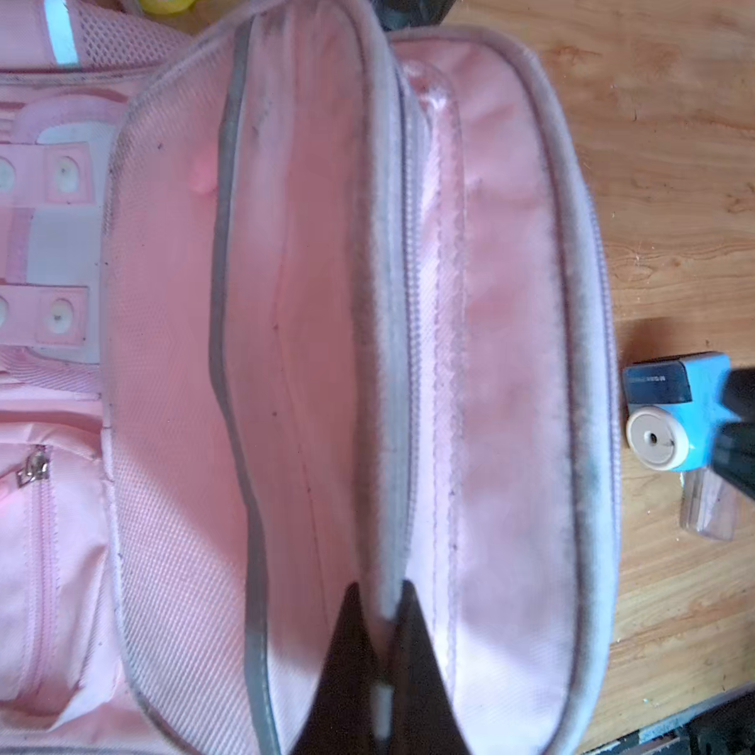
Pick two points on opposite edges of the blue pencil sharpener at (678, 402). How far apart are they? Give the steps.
Real size ≈ 8.4 cm
Edge pixels: (673, 358), (686, 470)
Apparent size = √((686 − 673)² + (470 − 358)²) = 113 px
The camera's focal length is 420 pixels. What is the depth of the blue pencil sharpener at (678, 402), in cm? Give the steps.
Depth = focal length × real size / apparent size = 420 × 8.4 / 113 = 31.2 cm
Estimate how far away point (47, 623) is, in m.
0.192
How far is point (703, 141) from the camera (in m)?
0.435
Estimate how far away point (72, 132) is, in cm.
20.6
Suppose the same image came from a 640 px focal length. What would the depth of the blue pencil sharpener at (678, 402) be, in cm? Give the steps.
Depth = focal length × real size / apparent size = 640 × 8.4 / 113 = 47.6 cm
